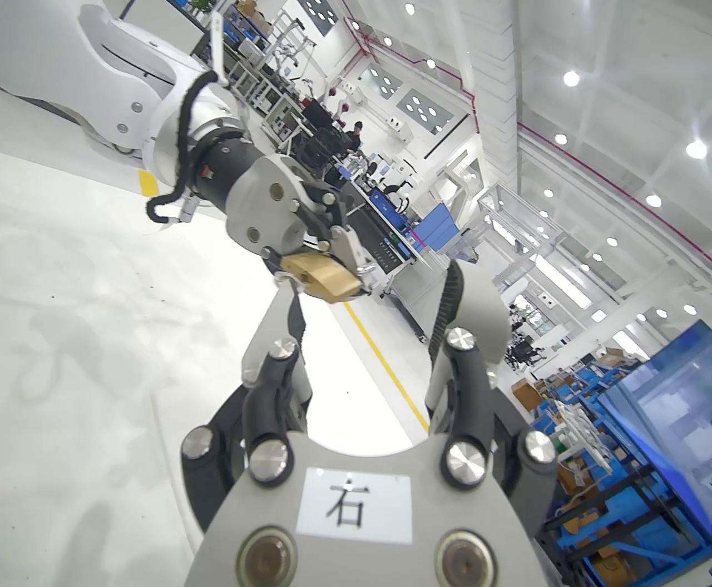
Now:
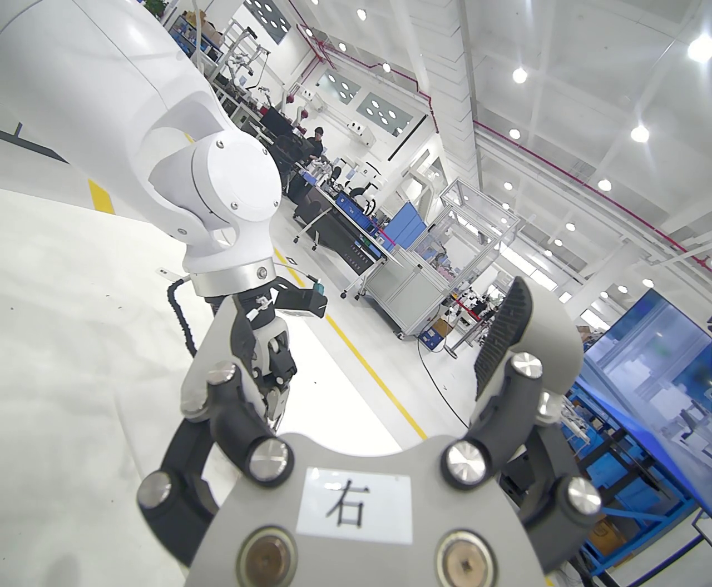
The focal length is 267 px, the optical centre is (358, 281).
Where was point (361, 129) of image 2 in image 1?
[399, 125]
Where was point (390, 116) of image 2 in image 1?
[430, 113]
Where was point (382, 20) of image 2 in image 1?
[431, 15]
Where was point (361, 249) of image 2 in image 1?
[390, 248]
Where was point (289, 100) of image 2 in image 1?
[331, 93]
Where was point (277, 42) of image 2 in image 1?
[323, 34]
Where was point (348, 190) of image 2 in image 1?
[382, 186]
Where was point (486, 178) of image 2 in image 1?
[526, 183]
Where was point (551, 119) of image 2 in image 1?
[602, 127]
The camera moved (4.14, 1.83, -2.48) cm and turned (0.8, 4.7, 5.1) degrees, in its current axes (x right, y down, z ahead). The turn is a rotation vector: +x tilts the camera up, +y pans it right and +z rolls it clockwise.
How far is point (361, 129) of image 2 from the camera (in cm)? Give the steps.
Match in image 1: (399, 125)
Lens distortion: small
Corrected for the turn = (399, 125) rotated by (-0.8, -4.7, -5.1) degrees = (363, 129)
Shift in x = 363 - 361 = 2 px, too small to triangulate
Estimated depth ≈ 631.8 cm
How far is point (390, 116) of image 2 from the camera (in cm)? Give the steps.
Match in image 1: (430, 113)
Lens distortion: small
Corrected for the turn = (430, 113) rotated by (-0.8, -4.7, -5.1) degrees = (392, 116)
Shift in x = 392 - 390 = 2 px, too small to triangulate
Estimated depth ≈ 618.7 cm
